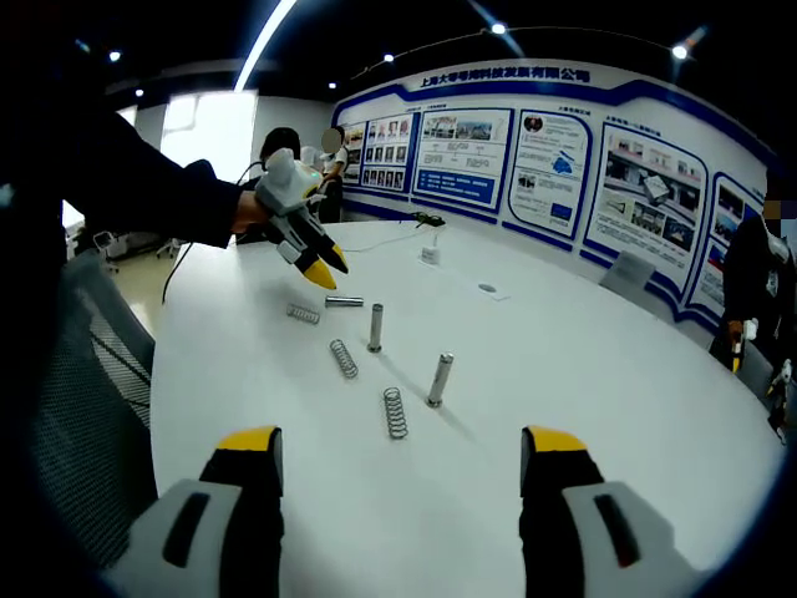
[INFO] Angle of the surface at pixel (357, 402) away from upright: 90 degrees
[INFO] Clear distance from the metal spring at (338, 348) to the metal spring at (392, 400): 0.04 m
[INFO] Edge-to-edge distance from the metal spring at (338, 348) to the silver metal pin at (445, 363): 0.07 m
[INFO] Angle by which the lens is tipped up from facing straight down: 65 degrees
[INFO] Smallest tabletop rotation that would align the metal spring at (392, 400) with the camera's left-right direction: 82 degrees
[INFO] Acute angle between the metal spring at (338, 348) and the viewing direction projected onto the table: 34 degrees
